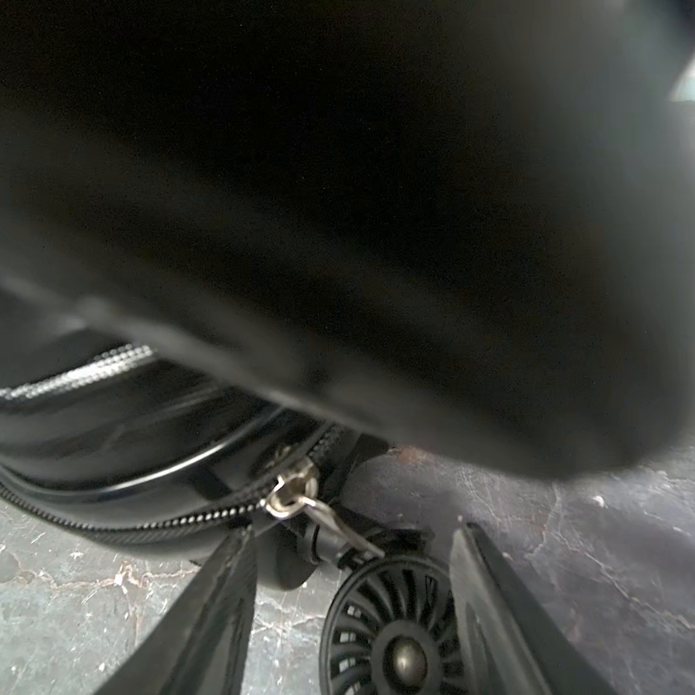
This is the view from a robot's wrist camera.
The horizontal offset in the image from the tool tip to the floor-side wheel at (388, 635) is 0.009 m to the right.
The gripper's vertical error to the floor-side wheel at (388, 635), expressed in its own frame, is 0.034 m down.
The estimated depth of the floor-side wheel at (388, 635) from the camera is 0.113 m.
